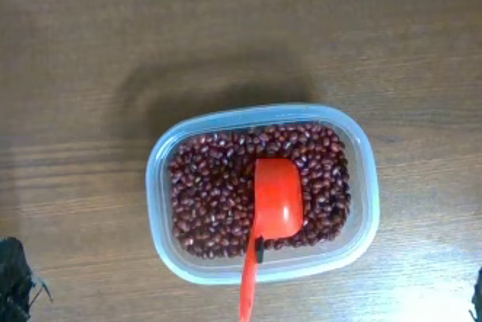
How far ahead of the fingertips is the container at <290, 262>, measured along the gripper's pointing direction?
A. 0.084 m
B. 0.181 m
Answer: B. 0.181 m
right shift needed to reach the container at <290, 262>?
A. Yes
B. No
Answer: A. Yes
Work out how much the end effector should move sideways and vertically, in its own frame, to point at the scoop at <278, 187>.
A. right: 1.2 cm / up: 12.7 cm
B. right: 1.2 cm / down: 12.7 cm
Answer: B. right: 1.2 cm / down: 12.7 cm
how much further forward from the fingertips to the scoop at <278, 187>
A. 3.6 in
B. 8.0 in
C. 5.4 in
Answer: B. 8.0 in
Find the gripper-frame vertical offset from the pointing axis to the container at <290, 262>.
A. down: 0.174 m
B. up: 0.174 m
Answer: A. down: 0.174 m
